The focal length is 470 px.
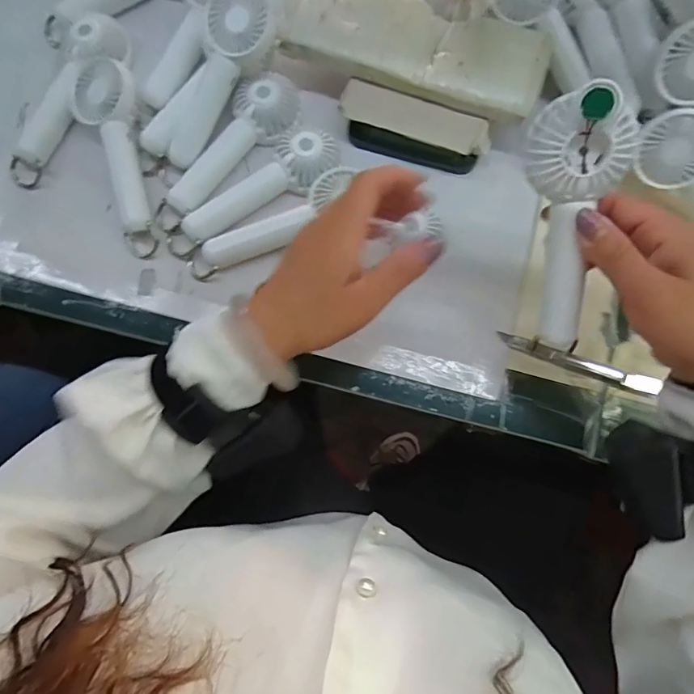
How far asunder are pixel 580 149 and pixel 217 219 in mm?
271

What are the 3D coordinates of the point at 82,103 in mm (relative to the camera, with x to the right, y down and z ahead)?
(-225, -208, 404)

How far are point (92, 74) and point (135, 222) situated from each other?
0.14m

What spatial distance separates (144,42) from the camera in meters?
0.45

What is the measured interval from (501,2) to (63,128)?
38.7 centimetres

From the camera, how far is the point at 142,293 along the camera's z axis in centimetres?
40.1

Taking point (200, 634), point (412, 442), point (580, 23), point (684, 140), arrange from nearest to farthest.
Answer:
point (200, 634), point (684, 140), point (580, 23), point (412, 442)

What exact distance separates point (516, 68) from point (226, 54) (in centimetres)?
23.2

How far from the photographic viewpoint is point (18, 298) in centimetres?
40.0

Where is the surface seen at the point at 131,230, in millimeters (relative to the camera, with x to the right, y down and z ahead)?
(-176, -95, 388)

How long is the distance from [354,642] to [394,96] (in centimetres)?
39.1

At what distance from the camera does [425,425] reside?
106.4 cm

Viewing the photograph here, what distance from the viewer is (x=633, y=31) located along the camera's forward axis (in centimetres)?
38.7

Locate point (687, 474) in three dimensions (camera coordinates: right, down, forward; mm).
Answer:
(196, 73, 273)

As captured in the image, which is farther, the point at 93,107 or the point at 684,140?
the point at 93,107

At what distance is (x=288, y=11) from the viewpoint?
1.286 ft

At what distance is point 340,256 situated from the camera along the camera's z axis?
0.906 feet

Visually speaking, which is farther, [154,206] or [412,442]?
[412,442]

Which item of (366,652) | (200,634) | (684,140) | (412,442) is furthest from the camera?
(412,442)

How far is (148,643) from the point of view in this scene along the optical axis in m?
0.18

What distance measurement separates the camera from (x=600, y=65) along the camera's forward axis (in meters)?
0.41

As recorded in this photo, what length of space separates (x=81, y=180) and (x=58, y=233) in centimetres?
5.0

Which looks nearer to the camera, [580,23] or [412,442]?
[580,23]
